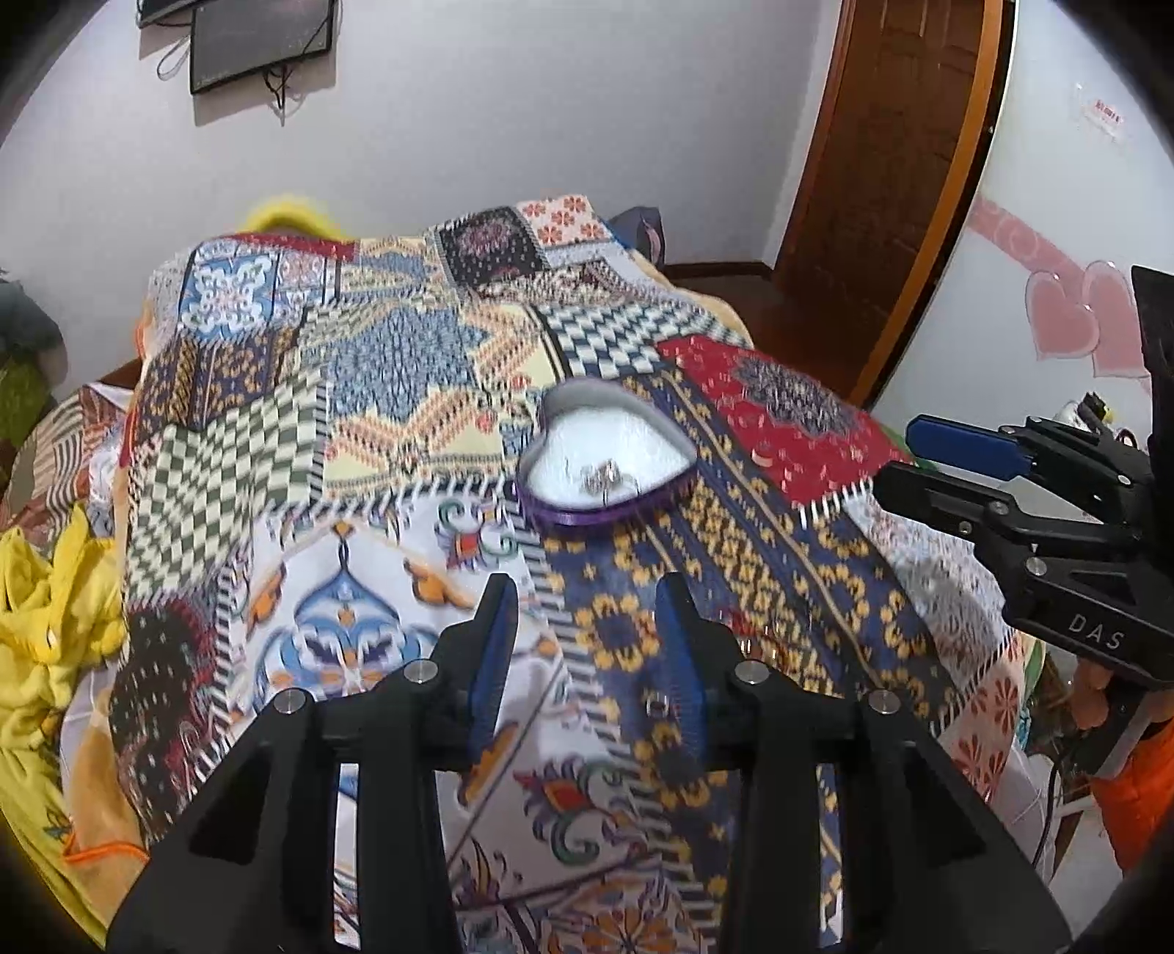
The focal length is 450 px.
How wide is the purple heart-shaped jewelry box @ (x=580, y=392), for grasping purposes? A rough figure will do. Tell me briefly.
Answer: 10 cm
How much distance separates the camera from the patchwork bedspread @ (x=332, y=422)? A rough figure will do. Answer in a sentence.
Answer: The depth is 26 cm.
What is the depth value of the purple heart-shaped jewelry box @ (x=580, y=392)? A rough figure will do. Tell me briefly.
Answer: 28 cm.
